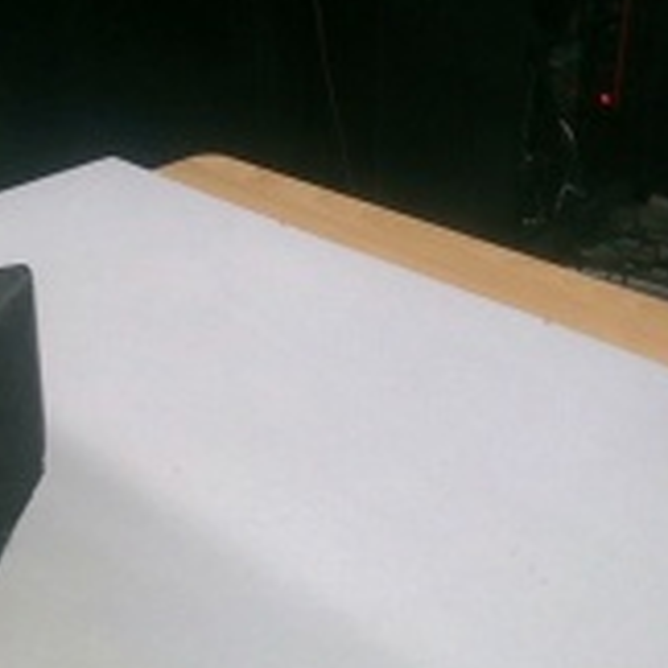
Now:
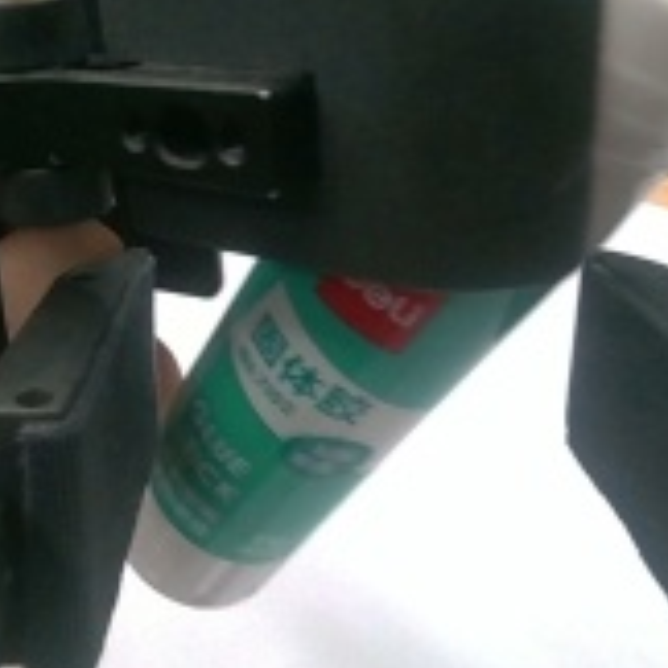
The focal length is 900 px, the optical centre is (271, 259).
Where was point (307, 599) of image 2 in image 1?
out of view
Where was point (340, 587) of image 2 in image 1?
out of view
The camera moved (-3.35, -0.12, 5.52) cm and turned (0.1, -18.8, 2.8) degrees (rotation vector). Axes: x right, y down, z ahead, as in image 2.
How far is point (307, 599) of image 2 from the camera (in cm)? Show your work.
In image 1: out of view, so can't triangulate
Depth ~ 30.5 cm
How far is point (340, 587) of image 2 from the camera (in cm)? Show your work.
In image 1: out of view, so can't triangulate
Depth ~ 30.7 cm
